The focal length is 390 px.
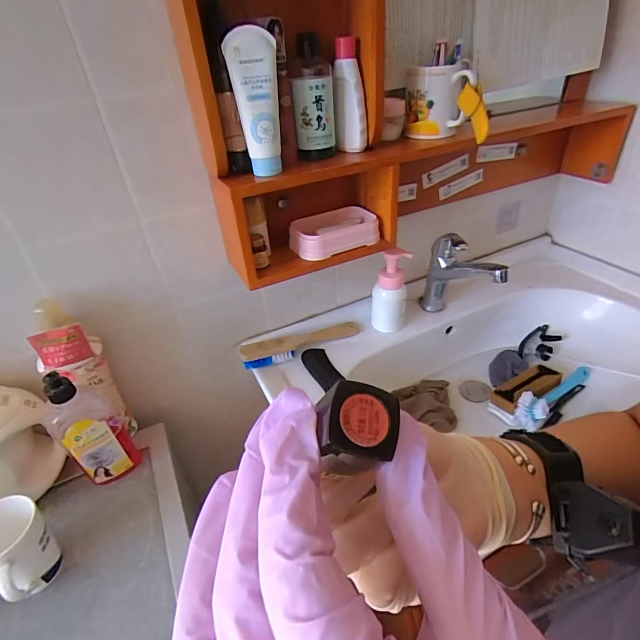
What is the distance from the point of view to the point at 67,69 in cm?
43.6

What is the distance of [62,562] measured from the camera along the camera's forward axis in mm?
507

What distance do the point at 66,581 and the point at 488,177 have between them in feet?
3.130

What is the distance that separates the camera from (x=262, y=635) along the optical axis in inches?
3.54

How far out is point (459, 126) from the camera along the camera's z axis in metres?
0.608

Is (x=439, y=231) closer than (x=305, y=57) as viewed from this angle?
No

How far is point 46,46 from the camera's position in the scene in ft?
1.363

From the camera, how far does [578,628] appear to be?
277 millimetres

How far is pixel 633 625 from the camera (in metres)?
0.222

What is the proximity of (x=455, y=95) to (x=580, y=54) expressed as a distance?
0.343 metres

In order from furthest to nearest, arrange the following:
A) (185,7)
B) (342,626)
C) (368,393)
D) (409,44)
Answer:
(409,44) → (185,7) → (368,393) → (342,626)

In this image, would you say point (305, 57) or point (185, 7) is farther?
point (305, 57)

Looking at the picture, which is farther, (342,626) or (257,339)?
(257,339)

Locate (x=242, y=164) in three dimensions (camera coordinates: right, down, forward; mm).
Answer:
(-102, -203, 516)

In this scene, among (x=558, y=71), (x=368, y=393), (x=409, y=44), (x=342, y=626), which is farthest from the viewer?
(x=558, y=71)

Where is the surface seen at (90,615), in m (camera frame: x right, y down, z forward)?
(-0.262, 0.338, 0.451)

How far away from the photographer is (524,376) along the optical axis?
749 mm

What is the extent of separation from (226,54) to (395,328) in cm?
52.2

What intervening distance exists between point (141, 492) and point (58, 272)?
338mm

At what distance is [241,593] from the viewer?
0.308ft

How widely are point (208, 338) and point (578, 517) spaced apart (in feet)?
1.958

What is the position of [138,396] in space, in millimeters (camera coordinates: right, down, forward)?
(-313, 132, 678)

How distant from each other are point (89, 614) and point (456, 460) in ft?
1.629
